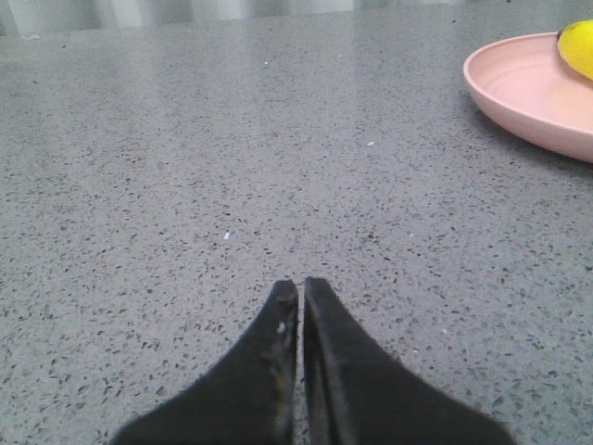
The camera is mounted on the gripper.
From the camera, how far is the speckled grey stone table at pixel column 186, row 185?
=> Roughly 26.4 cm.
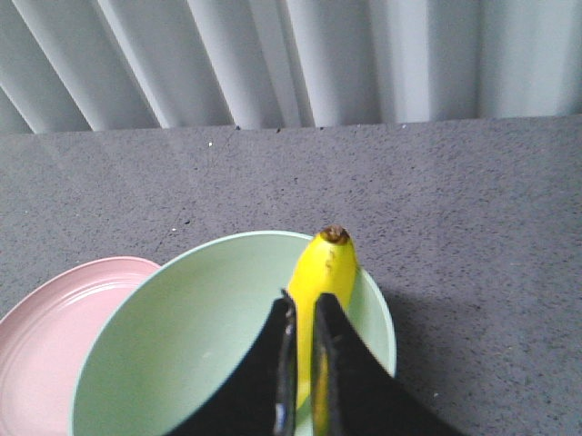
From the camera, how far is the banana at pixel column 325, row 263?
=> Roughly 27.1 cm.
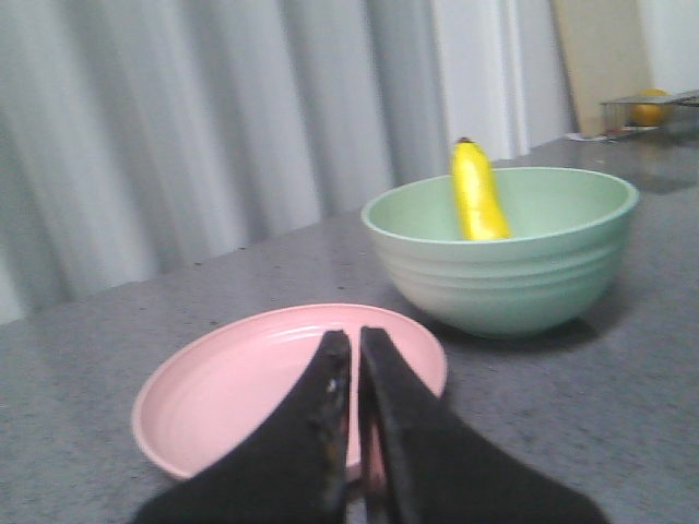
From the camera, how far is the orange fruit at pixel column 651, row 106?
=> Roughly 99.0 cm.
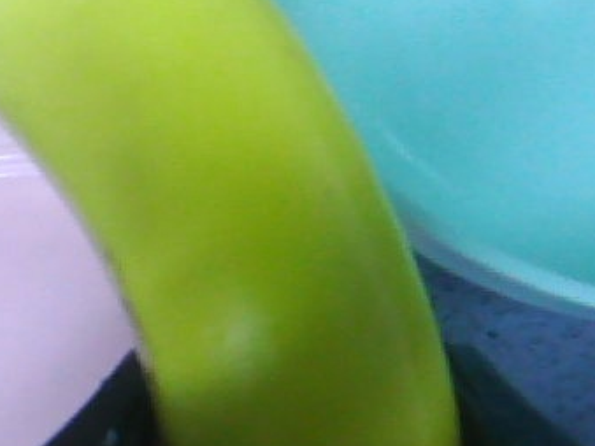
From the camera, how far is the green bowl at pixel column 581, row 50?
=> Roughly 24.4 cm.
